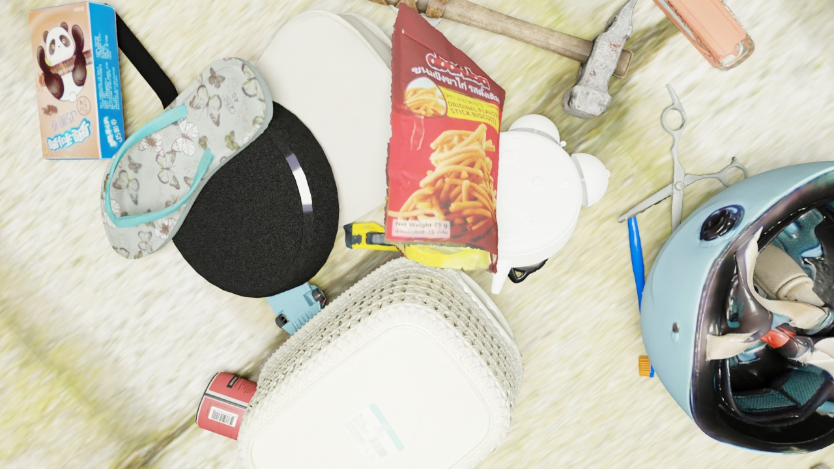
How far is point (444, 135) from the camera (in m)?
0.478
